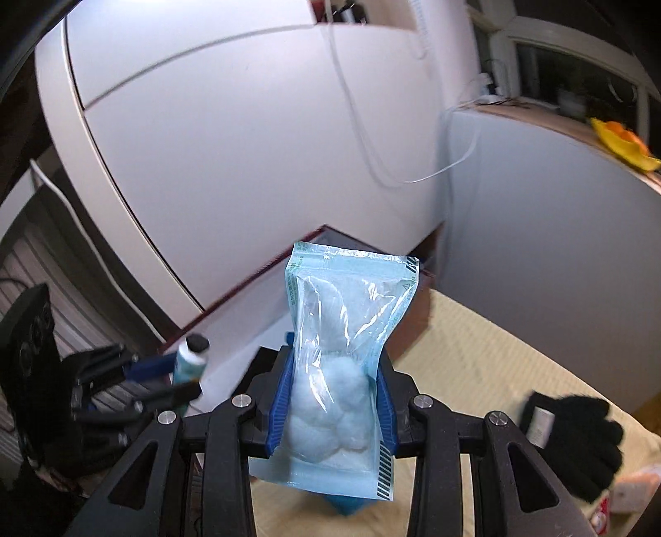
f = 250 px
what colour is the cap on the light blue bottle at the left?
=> Black
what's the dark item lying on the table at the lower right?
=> A knitted-looking glove
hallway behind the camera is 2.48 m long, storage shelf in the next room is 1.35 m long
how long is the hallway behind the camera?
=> The hallway behind the camera is 2.48 m long.
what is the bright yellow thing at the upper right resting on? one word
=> Windowsill
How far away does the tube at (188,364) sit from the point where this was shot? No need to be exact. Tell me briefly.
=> 14 centimetres.
